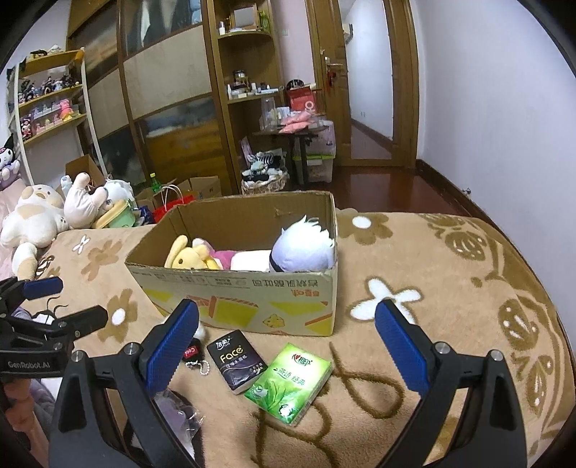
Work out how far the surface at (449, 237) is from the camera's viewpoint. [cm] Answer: 32.8 centimeters.
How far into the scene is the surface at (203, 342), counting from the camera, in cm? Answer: 24.3 centimeters.
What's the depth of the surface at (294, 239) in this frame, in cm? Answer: 20.8 centimeters.
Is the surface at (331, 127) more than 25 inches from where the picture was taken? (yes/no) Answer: Yes.
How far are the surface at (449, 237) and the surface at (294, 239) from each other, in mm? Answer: 315 millimeters.
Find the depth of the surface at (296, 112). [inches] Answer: 43.3 inches.
